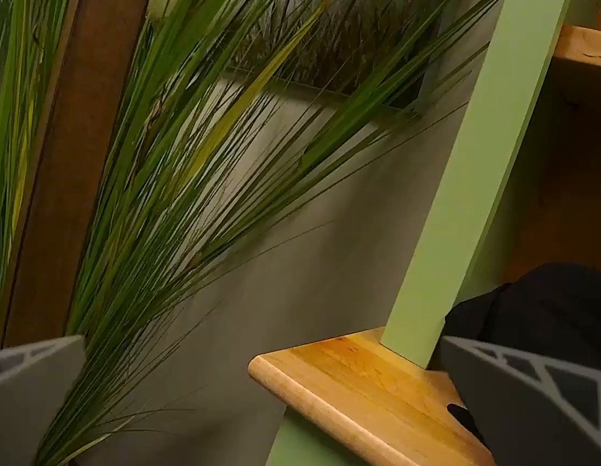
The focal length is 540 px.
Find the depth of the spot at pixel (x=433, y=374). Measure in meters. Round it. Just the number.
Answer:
0.47
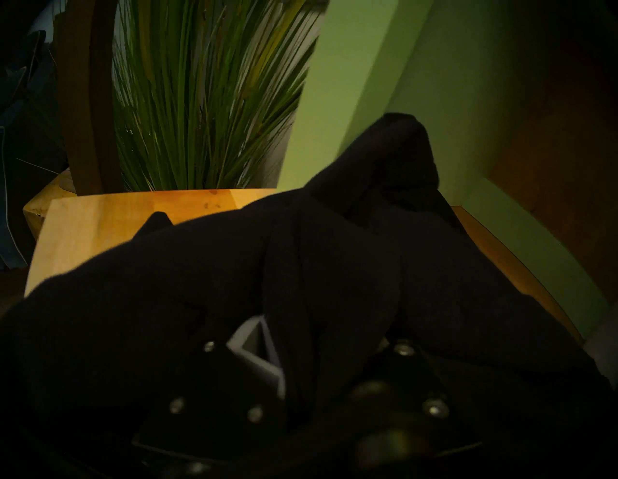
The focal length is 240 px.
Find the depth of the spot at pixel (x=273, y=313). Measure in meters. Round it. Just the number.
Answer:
0.08
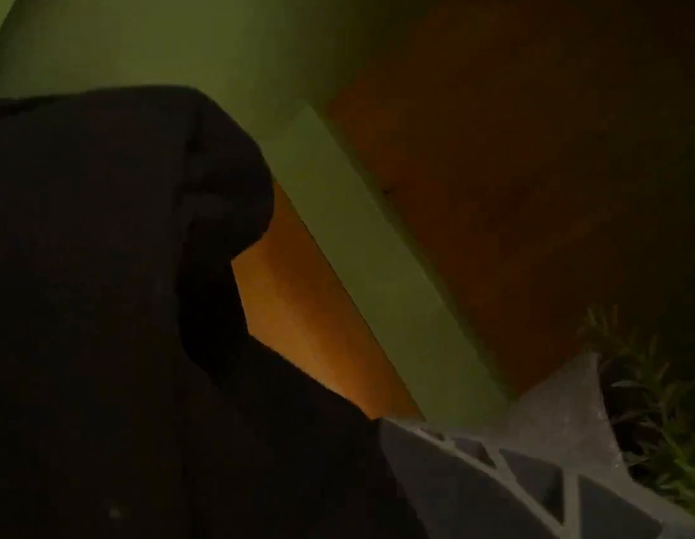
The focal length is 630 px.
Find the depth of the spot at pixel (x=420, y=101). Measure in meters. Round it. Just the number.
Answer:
0.39
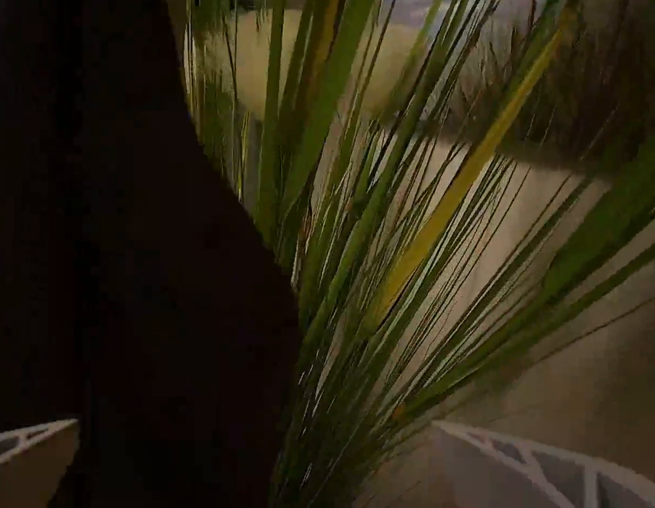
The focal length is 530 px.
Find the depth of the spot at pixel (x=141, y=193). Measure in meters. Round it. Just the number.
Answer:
0.21
